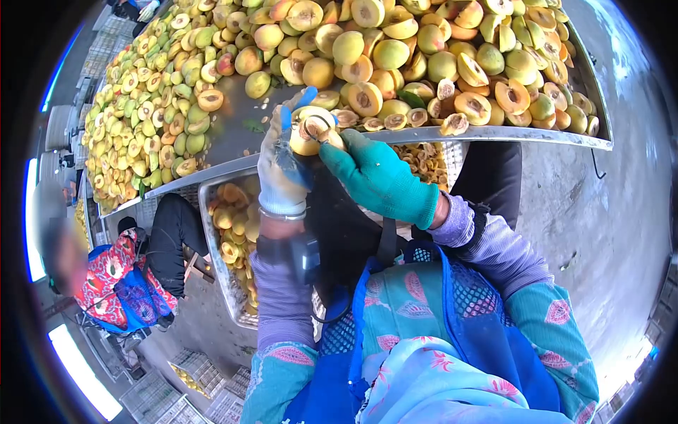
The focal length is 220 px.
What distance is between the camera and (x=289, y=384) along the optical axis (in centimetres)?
16.9

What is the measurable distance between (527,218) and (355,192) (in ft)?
2.745

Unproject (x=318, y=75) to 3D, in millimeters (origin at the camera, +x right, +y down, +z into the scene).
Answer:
(-63, -235, 310)

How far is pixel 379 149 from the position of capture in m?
0.215

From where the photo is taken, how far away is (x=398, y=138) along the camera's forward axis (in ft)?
0.969

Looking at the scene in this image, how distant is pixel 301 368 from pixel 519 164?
517 millimetres

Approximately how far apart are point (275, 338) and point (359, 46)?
43.5cm

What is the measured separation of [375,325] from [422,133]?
257 mm

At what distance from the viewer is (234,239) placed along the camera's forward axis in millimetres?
589

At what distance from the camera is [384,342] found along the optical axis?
19.4 cm

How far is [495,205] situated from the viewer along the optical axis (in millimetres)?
364

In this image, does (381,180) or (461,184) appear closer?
(381,180)

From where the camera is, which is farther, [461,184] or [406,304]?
[461,184]

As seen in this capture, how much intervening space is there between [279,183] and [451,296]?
212 mm

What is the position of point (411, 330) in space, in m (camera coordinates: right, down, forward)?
(0.057, 0.121, 0.197)

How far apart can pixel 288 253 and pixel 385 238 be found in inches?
7.55

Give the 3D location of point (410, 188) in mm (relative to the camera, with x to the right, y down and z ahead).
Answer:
(54, -25, 210)

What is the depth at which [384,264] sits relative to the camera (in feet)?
1.125

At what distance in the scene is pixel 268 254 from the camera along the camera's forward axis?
0.267m

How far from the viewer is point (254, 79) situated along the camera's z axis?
13.29 inches
